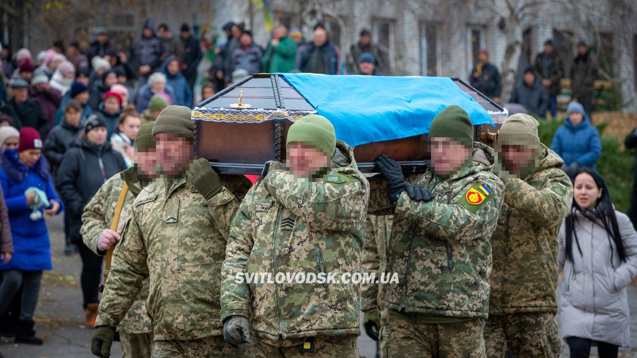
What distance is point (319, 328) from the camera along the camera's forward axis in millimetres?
7344

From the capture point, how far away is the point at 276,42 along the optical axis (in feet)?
87.7

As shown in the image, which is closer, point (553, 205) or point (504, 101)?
point (553, 205)

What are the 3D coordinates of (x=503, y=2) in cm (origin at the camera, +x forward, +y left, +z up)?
(4537, -540, 516)

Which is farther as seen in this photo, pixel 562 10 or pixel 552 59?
pixel 562 10

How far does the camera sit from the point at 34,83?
89.7ft

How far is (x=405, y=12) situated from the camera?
142 feet

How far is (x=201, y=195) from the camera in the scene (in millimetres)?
8414

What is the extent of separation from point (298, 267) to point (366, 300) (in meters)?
3.26

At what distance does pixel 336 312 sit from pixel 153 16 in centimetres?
3560

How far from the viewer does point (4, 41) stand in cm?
4019

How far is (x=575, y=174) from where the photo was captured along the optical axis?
11.8 metres

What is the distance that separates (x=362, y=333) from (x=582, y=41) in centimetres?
2235

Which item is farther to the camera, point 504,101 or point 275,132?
point 504,101

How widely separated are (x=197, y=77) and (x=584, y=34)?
13614mm

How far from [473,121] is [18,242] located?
16.7 feet

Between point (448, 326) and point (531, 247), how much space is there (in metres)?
1.35

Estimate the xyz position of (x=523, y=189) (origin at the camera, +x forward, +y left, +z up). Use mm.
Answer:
(9227, -1214, -60)

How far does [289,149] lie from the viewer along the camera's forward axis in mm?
7426

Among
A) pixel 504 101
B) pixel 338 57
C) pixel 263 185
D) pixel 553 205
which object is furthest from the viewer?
pixel 504 101

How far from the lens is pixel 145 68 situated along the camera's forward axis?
29984mm

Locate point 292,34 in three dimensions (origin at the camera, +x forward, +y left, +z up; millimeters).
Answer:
(27594, 457, 2570)

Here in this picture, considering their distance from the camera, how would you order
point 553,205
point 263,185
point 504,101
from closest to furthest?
point 263,185 → point 553,205 → point 504,101
